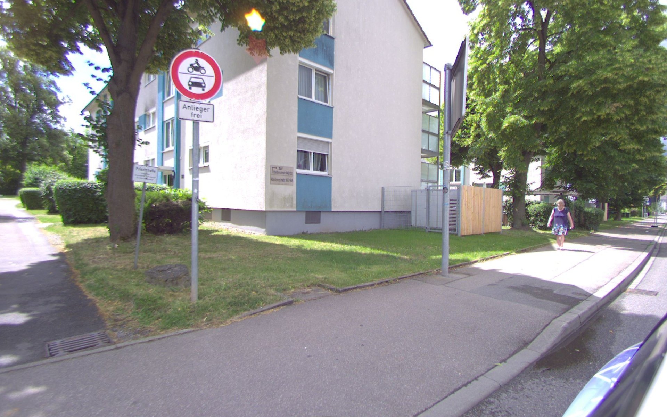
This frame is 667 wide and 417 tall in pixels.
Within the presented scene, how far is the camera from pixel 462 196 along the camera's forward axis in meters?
13.1

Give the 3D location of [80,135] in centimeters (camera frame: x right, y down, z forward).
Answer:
(-563, -150, 780)

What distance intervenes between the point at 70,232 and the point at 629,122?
66.3 feet

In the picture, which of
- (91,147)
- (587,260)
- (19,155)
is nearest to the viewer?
(91,147)

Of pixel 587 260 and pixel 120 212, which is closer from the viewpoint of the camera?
pixel 120 212

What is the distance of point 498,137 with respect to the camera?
1564cm

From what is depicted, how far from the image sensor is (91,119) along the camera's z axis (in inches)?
319

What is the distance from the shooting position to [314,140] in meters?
13.2

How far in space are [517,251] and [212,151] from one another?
11703 mm

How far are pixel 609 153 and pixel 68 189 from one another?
32.0 meters

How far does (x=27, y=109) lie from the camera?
169ft

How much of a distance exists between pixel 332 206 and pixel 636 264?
30.0 feet

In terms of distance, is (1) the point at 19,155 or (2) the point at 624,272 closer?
(2) the point at 624,272

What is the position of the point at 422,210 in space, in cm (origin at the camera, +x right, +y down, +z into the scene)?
(421, 25, 1549)

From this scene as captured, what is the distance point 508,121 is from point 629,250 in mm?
6517

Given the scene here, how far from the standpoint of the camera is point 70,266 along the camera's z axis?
668cm

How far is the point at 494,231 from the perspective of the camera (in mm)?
15225

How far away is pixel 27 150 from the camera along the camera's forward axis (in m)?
48.2

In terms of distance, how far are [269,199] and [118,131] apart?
4836 mm

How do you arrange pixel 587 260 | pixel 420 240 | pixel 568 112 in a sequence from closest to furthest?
pixel 587 260 → pixel 420 240 → pixel 568 112

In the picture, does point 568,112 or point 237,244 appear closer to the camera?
point 237,244

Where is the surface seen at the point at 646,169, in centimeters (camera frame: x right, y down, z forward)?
(2440, -259, 2649)

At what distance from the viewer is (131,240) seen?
815 cm
